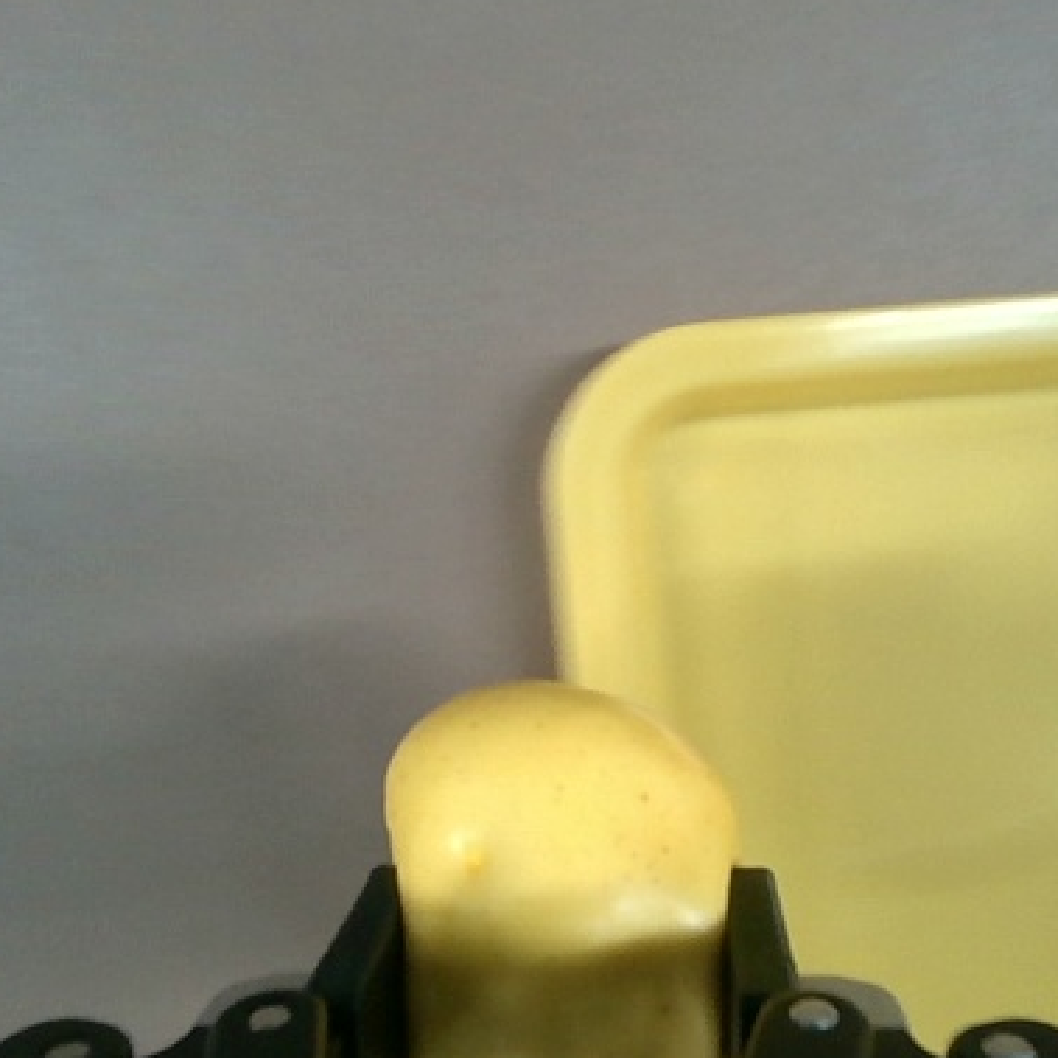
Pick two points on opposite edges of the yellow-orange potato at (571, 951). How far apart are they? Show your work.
Physical size ≈ 4.0 cm
Endpoints: (407, 951), (720, 951)
Size in pixels = 720 − 407 = 313 px
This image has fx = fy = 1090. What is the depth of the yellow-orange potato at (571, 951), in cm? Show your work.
Depth = focal length × physical size / size in pixels = 1090 × 4.0 / 313 = 13.9 cm
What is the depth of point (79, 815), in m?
0.258
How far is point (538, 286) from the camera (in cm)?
24.1
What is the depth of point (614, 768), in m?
0.146
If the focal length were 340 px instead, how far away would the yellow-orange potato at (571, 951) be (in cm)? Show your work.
Depth = focal length × physical size / size in pixels = 340 × 4.0 / 313 = 4.3 cm
